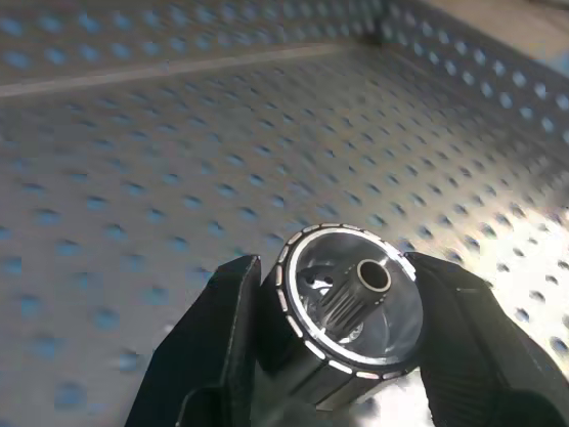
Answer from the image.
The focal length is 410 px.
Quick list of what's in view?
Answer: A shiny cylindrical metal part with a hollow central stem, black gripper fingers on either side of it, and a perforated metal tray.
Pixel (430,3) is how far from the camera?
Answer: about 10.8 inches
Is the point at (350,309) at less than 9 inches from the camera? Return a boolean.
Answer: true
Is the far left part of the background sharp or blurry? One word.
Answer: Blurry
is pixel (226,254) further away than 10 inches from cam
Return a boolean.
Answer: false
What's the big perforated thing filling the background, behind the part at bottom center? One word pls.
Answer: Tray
